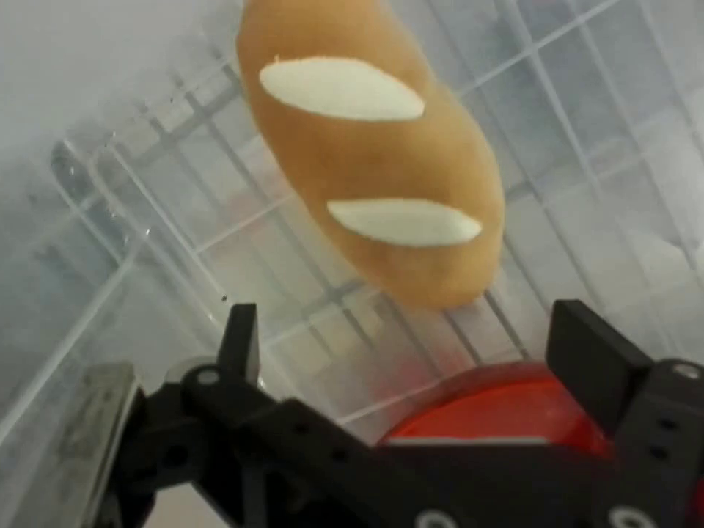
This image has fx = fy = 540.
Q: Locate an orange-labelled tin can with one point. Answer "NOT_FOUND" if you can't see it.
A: NOT_FOUND
